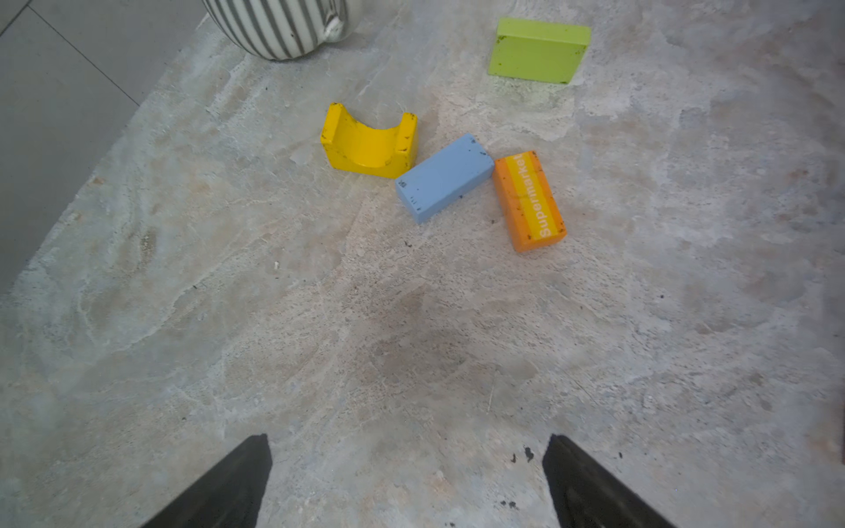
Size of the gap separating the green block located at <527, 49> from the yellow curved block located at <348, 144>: 8.0 centimeters
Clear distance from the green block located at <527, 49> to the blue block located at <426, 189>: 6.2 centimeters
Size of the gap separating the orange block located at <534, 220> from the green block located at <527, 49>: 6.6 centimeters
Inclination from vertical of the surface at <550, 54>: 0 deg
